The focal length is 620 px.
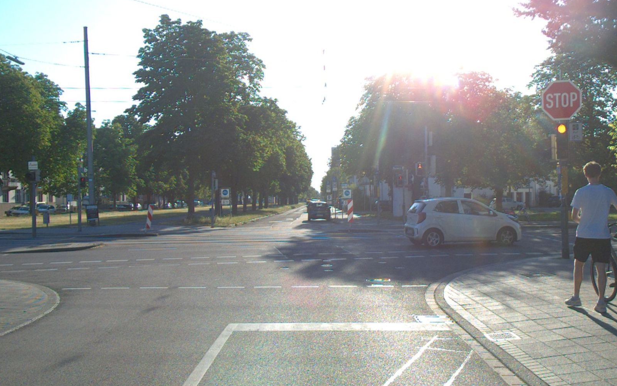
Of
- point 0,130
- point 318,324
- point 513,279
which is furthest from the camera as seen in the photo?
point 0,130

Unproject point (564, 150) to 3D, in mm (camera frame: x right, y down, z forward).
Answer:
(15572, -2440, 37304)

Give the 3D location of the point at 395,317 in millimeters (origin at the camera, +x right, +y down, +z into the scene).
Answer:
(1199, 1621, 8496)

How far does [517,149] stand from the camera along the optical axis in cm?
3650

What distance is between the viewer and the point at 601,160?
815cm

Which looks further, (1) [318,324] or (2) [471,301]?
(2) [471,301]

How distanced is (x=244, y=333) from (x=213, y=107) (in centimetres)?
3675

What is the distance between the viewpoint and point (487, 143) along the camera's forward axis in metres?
38.4

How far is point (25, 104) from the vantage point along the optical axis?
63.4m

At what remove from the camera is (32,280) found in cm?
1316

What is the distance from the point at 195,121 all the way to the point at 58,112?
116ft

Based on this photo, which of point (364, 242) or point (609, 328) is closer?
point (609, 328)

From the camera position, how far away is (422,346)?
6.88 m

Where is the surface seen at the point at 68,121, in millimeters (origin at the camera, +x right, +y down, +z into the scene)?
(-27639, -7834, 73576)

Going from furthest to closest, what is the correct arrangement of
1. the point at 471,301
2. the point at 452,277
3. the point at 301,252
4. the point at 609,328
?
the point at 301,252, the point at 452,277, the point at 471,301, the point at 609,328

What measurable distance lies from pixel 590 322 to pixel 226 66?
3786 cm

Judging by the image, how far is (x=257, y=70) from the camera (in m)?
53.0

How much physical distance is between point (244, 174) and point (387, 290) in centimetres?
5470

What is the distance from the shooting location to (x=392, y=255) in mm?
16709

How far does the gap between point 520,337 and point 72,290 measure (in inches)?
311

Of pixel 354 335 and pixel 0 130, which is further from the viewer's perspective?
pixel 0 130

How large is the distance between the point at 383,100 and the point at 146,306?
136 feet

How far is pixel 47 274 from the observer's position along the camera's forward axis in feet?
46.0
